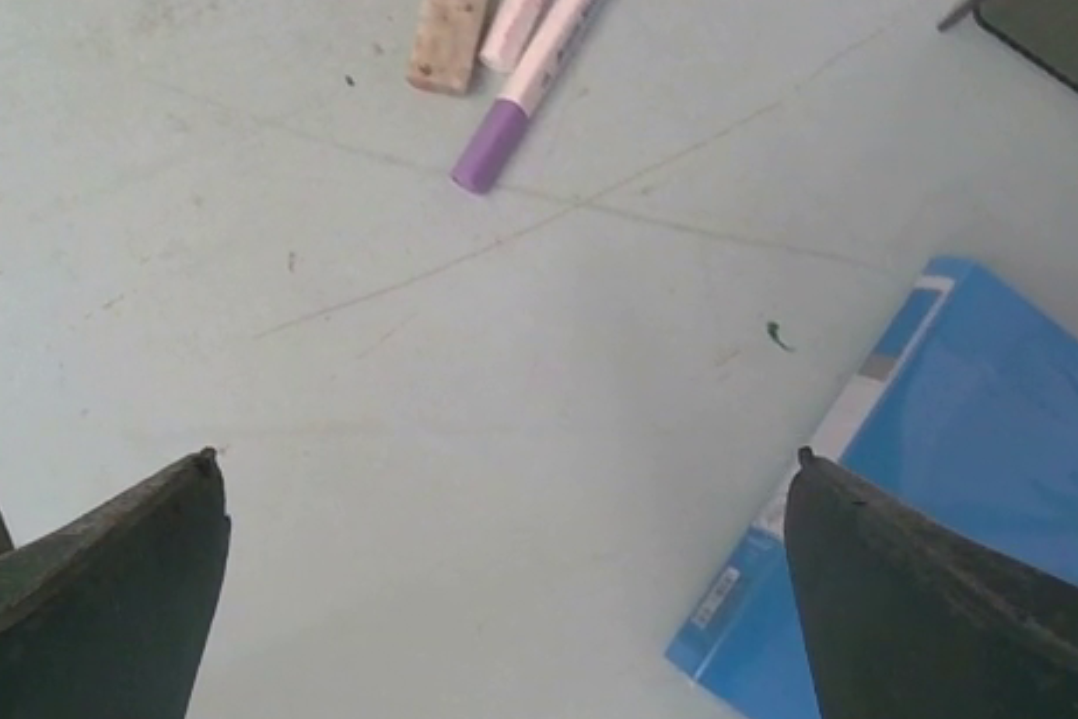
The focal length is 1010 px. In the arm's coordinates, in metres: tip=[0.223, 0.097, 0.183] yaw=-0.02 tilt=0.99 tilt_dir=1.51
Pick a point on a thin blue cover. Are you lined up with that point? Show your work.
Thin blue cover: pixel (990, 421)
Going straight down, the gripper lands at: (470, 466)
Gap right in the picture: about 0.164 m
Gap up in the picture: about 0.014 m
Picture right, in the arm's axes = (cos(yaw), sin(yaw)) = (cos(-0.02), sin(-0.02)) = (1.000, -0.020)
Picture up, in the arm's axes = (-sin(yaw), cos(yaw)) = (0.020, 1.000)
Move = gap right * picture right + gap up * picture up = 0.164 * (1.000, -0.020) + 0.014 * (0.020, 1.000) = (0.164, 0.011) m
New position = tip + move = (0.223, 0.097) + (0.164, 0.011) = (0.387, 0.108) m
Distance to move = sqrt(0.164^2 + 0.011^2) = 0.164 m
Lined up (within 0.02 m)? 0.164 >= 0.02, so no
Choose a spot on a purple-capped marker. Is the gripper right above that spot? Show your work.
Purple-capped marker: pixel (502, 129)
Going straight down, the gripper lands at: (470, 466)
Gap right in the picture: about 0.009 m
Gap up in the picture: about 0.107 m
Picture right, in the arm's axes = (cos(yaw), sin(yaw)) = (cos(-0.02), sin(-0.02)) = (1.000, -0.020)
Picture up, in the arm's axes = (-sin(yaw), cos(yaw)) = (0.020, 1.000)
Move = gap right * picture right + gap up * picture up = 0.009 * (1.000, -0.020) + 0.107 * (0.020, 1.000) = (0.011, 0.107) m
New position = tip + move = (0.223, 0.097) + (0.011, 0.107) = (0.234, 0.204) m
Distance to move = sqrt(0.011^2 + 0.107^2) = 0.108 m
Lined up (within 0.02 m)? 0.108 >= 0.02, so no
